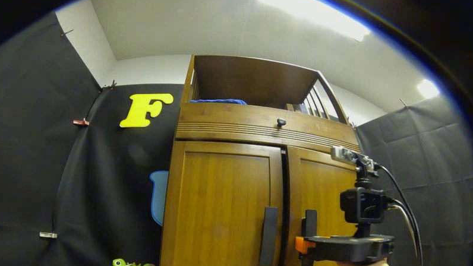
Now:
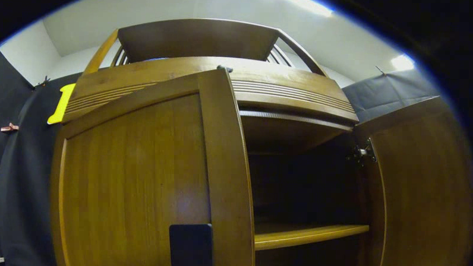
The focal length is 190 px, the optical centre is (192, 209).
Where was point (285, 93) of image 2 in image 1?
[314, 140]
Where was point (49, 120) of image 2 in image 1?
[122, 124]
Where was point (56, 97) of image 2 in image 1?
[126, 103]
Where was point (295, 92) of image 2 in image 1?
[320, 140]
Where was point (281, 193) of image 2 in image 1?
hidden
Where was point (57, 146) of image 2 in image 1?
[176, 154]
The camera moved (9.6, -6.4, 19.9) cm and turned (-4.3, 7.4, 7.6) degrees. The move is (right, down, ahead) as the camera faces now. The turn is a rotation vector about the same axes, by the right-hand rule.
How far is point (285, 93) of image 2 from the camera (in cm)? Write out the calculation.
Same point in image 1: (314, 140)
Lens distortion: too large to triangulate
Depth by eye ≈ 24.4 cm
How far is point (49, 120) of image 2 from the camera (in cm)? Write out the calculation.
Same point in image 1: (122, 124)
Lens distortion: too large to triangulate
Depth by eye ≈ 62.8 cm
